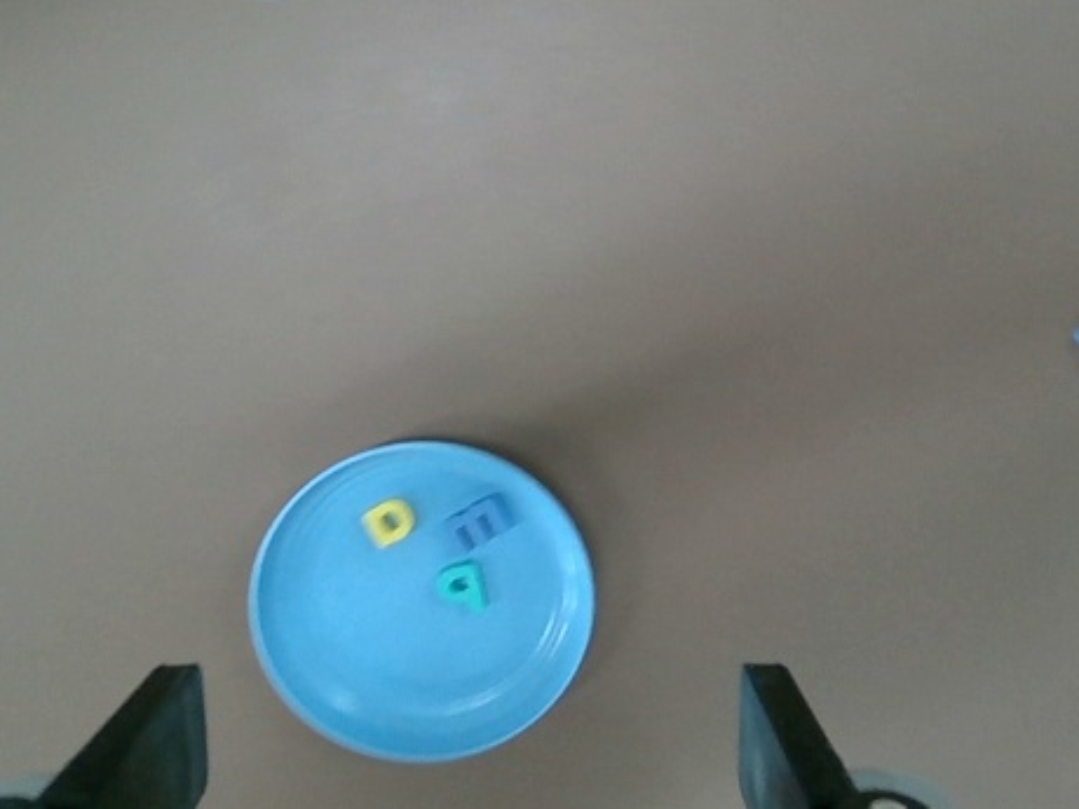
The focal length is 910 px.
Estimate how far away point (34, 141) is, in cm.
49.5
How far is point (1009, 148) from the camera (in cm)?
52.9
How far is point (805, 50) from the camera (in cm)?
51.3
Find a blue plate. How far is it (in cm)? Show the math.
Location: (423, 578)
Edge pixels: (249, 601), (592, 601)
Size in the image = 592 - 249 = 343 px
Real size: about 19.7 cm
Depth = focal length * real size / size in the image = 910 * 19.7 / 343 = 52.3 cm
